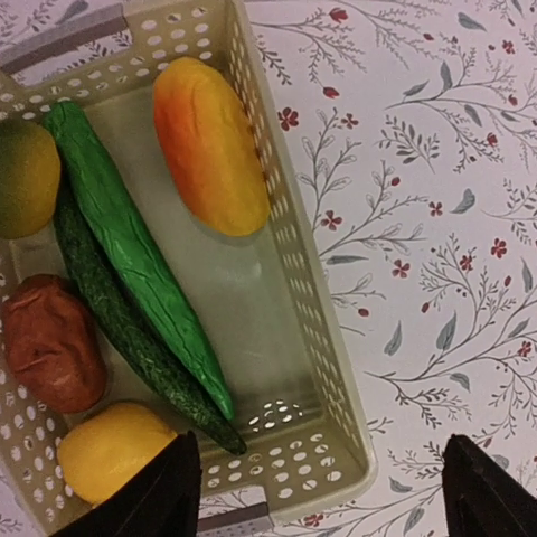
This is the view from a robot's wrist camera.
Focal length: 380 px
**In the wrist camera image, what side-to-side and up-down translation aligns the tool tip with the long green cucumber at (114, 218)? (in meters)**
left: 0.126 / up: 0.023

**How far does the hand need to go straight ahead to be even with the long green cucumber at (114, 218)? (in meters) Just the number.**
0.135

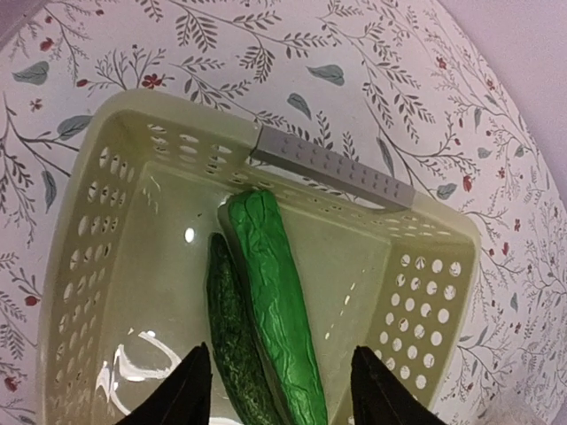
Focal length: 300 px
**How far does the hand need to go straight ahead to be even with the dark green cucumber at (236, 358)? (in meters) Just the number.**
0.046

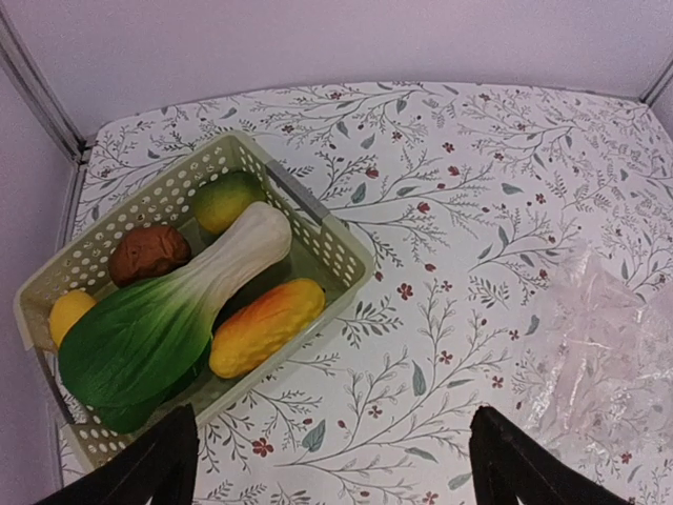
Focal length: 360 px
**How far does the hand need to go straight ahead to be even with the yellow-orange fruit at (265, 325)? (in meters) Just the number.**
0.164

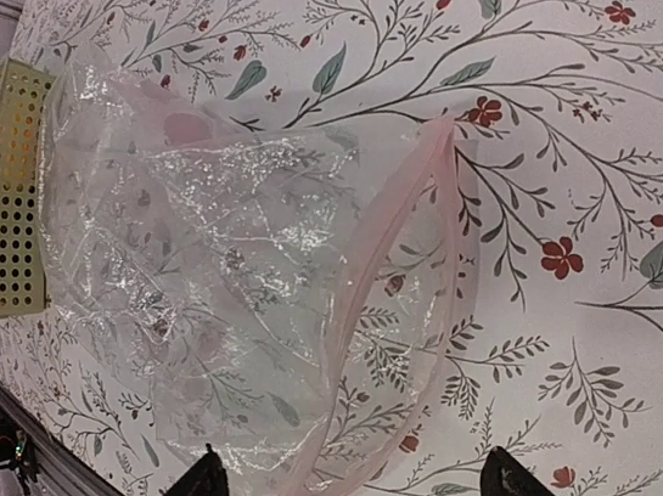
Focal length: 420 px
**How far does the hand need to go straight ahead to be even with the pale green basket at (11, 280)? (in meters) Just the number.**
0.219

